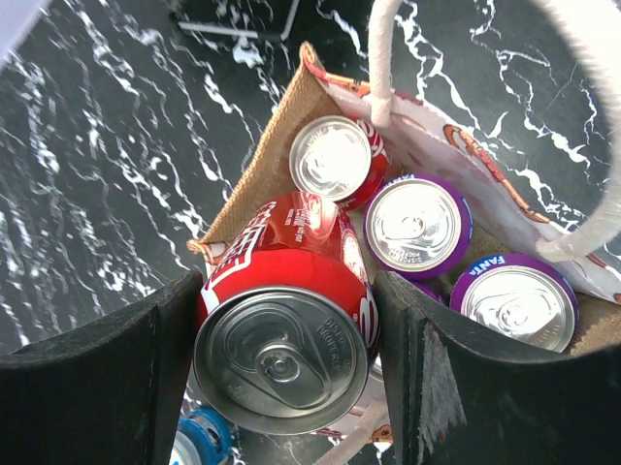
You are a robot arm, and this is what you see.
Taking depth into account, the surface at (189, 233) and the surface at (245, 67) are nineteen centimetres apart.
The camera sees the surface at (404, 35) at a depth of thirty-four centimetres.
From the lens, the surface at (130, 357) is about eight centimetres away.
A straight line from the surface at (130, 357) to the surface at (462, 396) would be seven centimetres long.
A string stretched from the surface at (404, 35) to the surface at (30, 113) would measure fifty centimetres.
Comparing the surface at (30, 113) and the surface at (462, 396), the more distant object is the surface at (30, 113).
